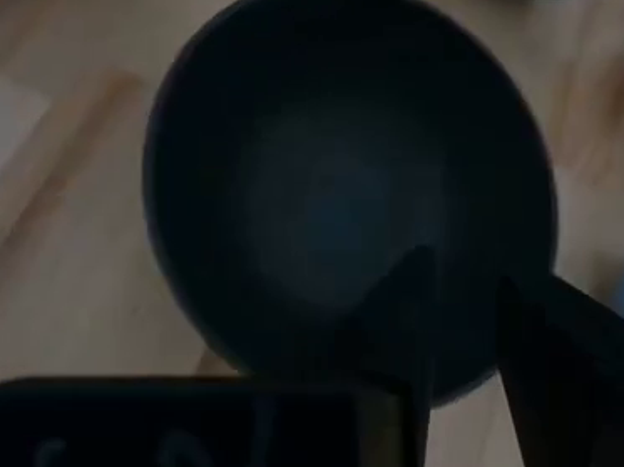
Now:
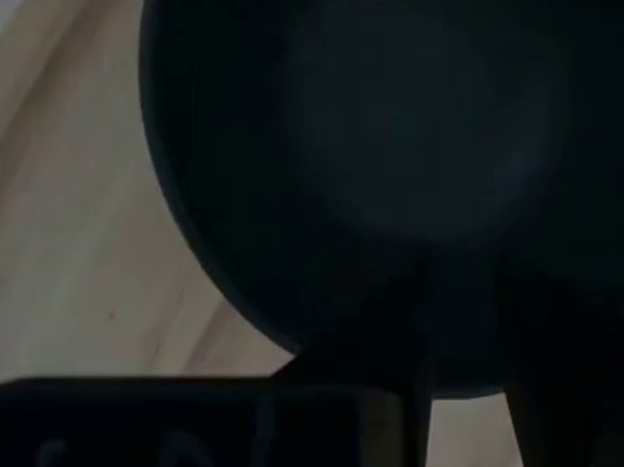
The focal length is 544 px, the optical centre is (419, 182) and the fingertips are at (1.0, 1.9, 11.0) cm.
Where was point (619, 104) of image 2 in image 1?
[486, 192]
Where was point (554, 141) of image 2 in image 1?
[445, 227]
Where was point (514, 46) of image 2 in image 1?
[405, 161]
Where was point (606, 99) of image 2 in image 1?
[476, 190]
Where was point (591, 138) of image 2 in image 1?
[471, 219]
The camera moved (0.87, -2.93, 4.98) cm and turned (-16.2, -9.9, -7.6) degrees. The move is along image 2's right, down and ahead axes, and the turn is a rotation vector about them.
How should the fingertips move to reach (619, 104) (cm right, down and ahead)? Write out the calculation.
Same point in image 1: (486, 192)
Lens distortion: small
Without the rotation = (486, 192) rotated by (16.2, 9.9, 7.6) degrees = (598, 48)
Parallax in y = 48 - 104 = -56 px
Pixels from centre = 48 - 182 = -134 px
Depth = (focal length * move down - pixels from centre * move ahead) / parallax = (544 * (-2.93) - (-134) * 4.98) / (-56) = (-1593.92 - (-667.32)) / (-56) = -926.6 / (-56) = 16.5 cm
Right of the camera = (x - centre x) * depth / focal length = (619 - 419) * 16.5 / 544 = 6.1 cm
Down from the camera = (y - centre y) * depth / focal length = (104 - 182) * 16.5 / 544 = -2.4 cm
Offset = (right, down, depth) - fingertips = (6.1, -2.4, 16.5) - (1.0, 1.9, 11.0) = (5.1, -4.3, 5.5) cm
Between the fingers? no
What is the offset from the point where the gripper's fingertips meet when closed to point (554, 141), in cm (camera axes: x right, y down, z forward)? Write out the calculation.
Same point in image 1: (445, 227)
Lens distortion: small
Without the rotation = (445, 227) rotated by (16.2, 9.9, 7.6) degrees = (547, 81)
Parallax in y = 81 - 141 = -60 px
Pixels from centre = 81 - 182 = -101 px
Depth = (focal length * move down - pixels from centre * move ahead) / parallax = (544 * (-2.93) - (-101) * 4.98) / (-60) = (-1593.92 - (-502.98)) / (-60) = -1090.94 / (-60) = 18.2 cm
Right of the camera = (x - centre x) * depth / focal length = (554 - 419) * 18.2 / 544 = 4.5 cm
Down from the camera = (y - centre y) * depth / focal length = (141 - 182) * 18.2 / 544 = -1.4 cm
Offset = (right, down, depth) - fingertips = (4.5, -1.4, 18.2) - (1.0, 1.9, 11.0) = (3.5, -3.3, 7.2) cm
Between the fingers? no
